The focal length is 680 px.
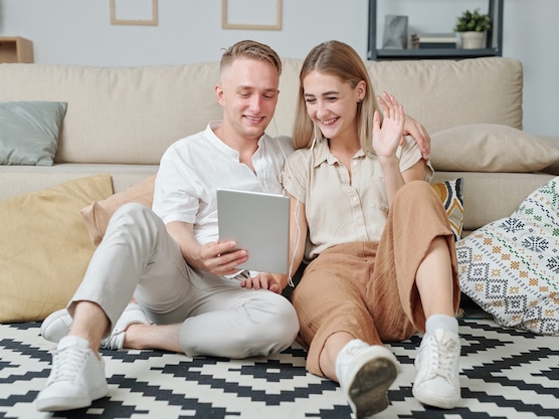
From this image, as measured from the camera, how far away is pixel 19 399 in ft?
4.34

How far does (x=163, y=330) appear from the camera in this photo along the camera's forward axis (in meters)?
1.65

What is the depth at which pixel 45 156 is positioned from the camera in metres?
2.55

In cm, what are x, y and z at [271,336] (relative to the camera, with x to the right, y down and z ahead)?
(-2, 29, 154)

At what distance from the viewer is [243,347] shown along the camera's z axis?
1557 millimetres

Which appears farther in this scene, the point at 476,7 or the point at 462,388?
the point at 476,7

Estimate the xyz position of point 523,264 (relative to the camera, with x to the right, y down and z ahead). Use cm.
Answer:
(69, 16, 192)

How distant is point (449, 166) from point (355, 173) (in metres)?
0.57

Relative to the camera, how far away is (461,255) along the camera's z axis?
6.60ft

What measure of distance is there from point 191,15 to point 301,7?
64 cm

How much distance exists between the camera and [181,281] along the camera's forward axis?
5.32ft

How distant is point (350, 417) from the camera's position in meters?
1.24

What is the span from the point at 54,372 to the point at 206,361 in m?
0.45

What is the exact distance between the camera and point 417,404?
4.32ft

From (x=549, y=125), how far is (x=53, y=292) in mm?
3219

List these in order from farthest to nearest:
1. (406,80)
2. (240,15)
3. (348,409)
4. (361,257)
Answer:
(240,15) > (406,80) > (361,257) > (348,409)

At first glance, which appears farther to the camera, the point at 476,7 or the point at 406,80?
the point at 476,7

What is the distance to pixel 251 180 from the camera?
177 centimetres

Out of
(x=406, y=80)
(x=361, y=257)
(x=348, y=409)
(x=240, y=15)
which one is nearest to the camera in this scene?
(x=348, y=409)

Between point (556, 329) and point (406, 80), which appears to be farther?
point (406, 80)

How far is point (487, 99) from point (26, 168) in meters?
1.76

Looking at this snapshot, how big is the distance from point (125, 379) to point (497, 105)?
6.18 feet

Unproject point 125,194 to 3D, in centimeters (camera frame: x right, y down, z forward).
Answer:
(-47, -5, 209)
